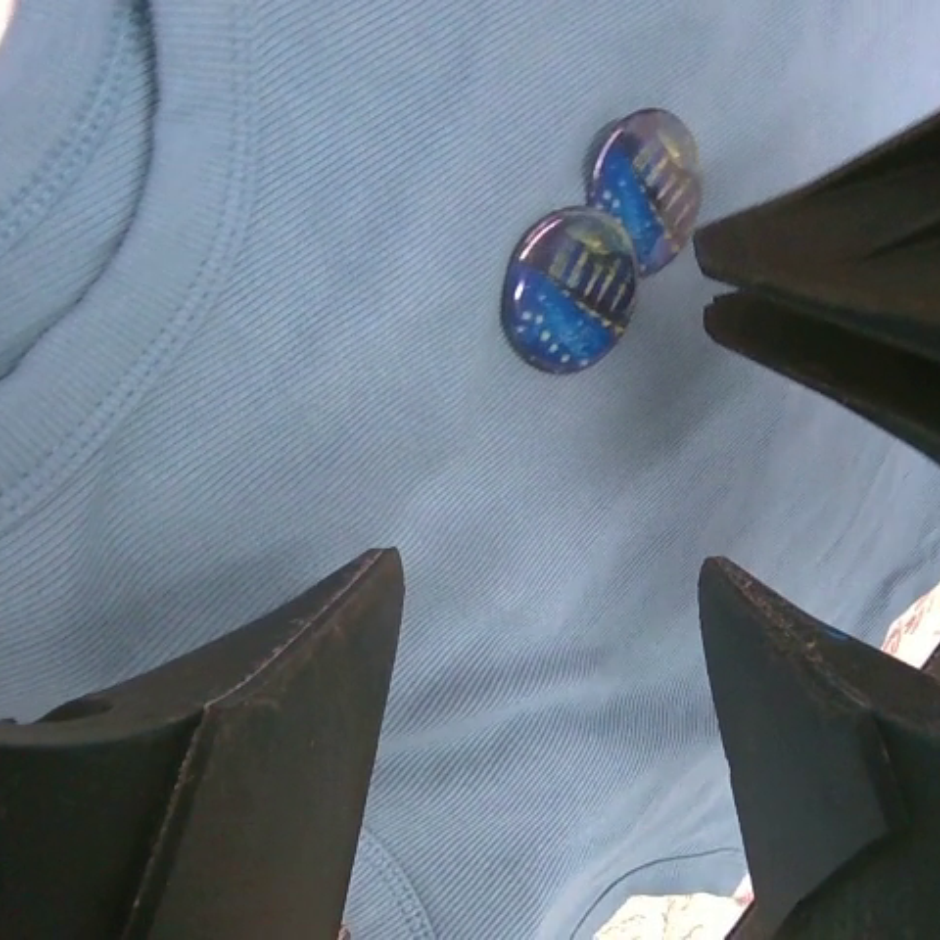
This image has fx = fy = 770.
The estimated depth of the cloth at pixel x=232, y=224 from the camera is 154 millimetres.
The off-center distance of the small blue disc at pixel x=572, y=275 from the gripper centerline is 6 millimetres right.
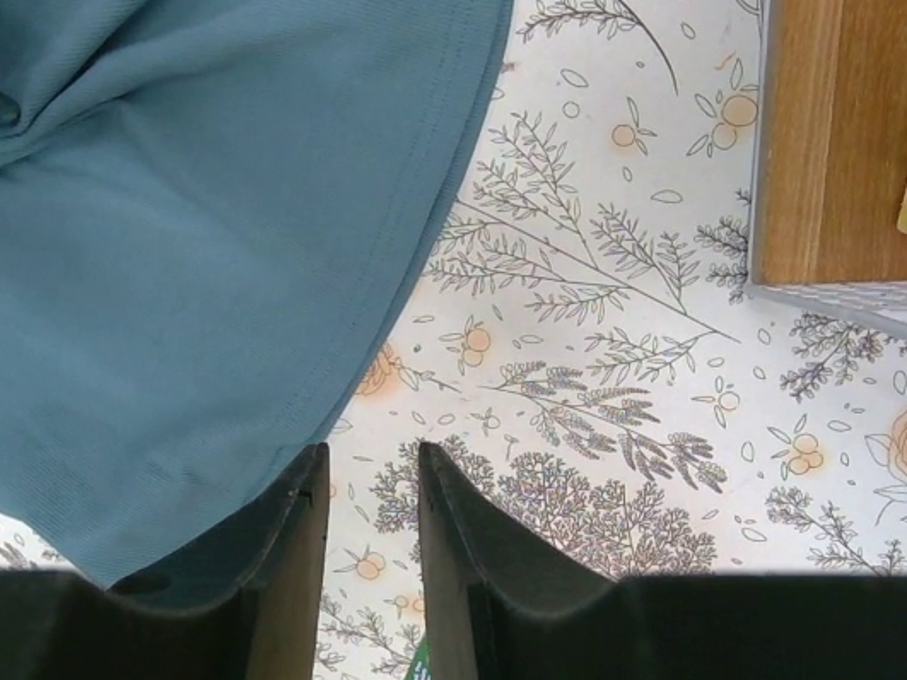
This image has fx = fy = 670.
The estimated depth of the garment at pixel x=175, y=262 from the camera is 286 millimetres.
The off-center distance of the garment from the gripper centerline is 86 millimetres left.
